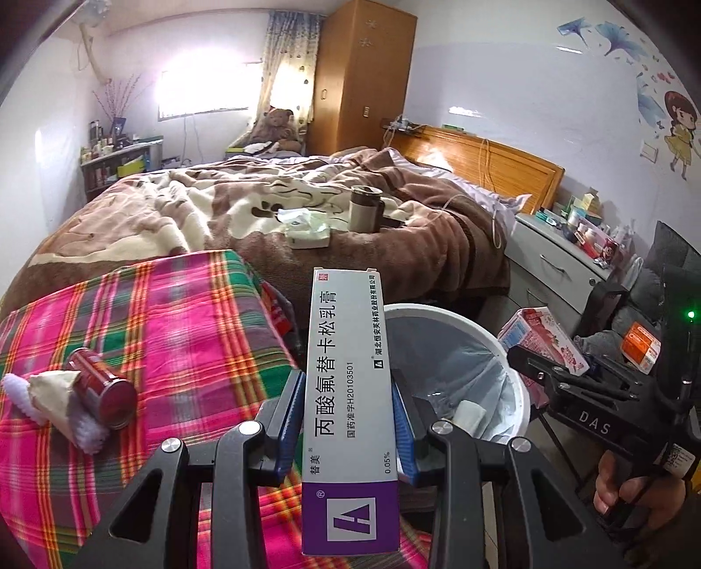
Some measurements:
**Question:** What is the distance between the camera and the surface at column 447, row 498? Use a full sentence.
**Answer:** The estimated depth of the surface at column 447, row 498 from the camera is 50 mm.

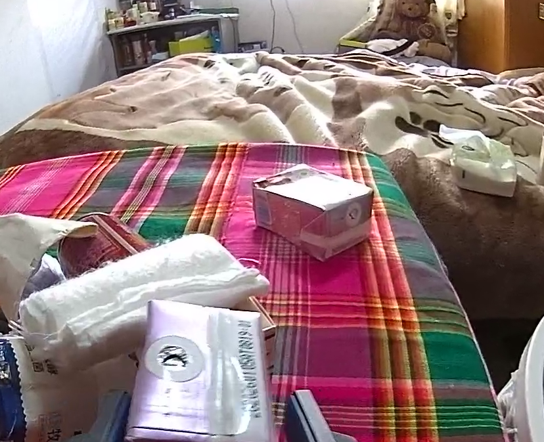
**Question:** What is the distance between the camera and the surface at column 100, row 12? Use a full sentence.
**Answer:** The estimated depth of the surface at column 100, row 12 from the camera is 2056 mm.

